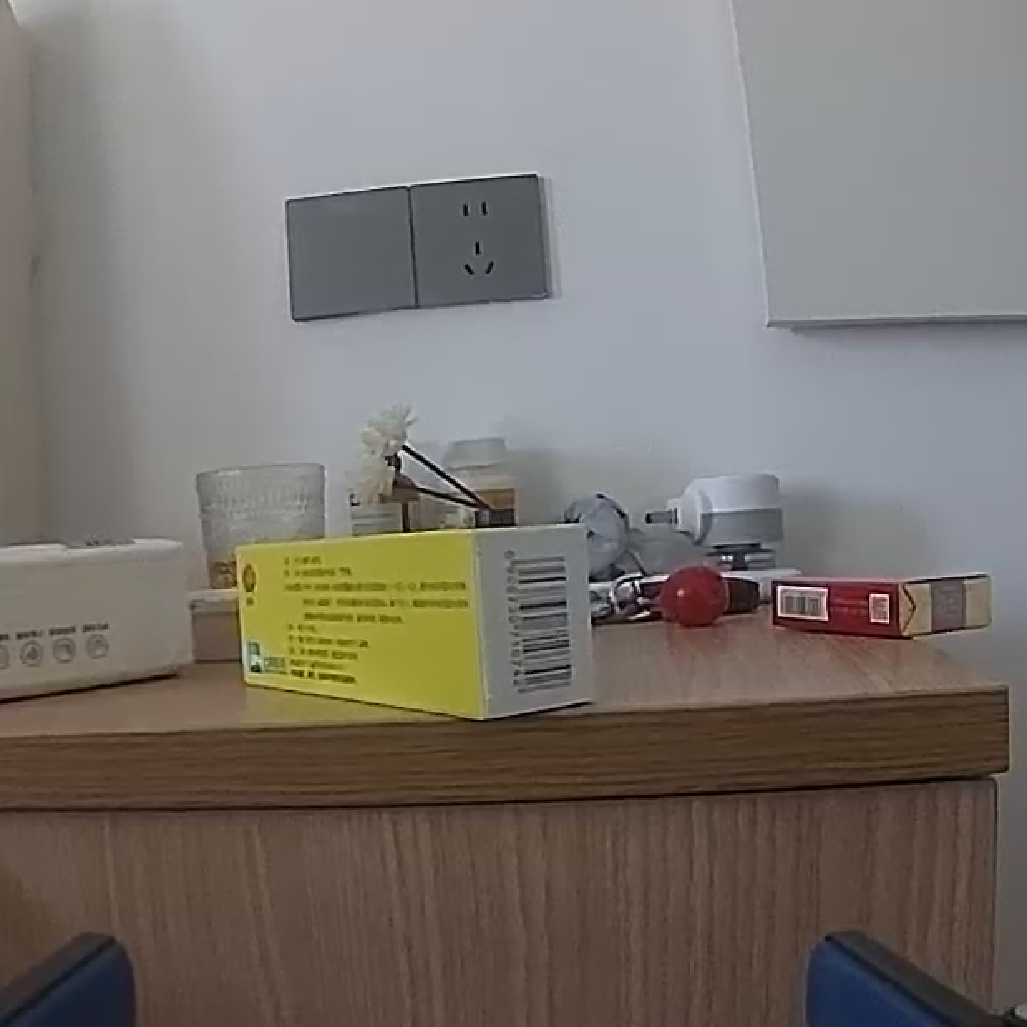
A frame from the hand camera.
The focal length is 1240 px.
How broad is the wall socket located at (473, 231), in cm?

8.7 centimeters.

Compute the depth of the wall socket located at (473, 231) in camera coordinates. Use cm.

78.3 centimeters.

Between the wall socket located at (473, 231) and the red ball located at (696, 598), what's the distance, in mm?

349 millimeters.

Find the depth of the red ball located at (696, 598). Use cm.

56.6 centimeters.

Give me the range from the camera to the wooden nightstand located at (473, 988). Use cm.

36.7 centimeters.

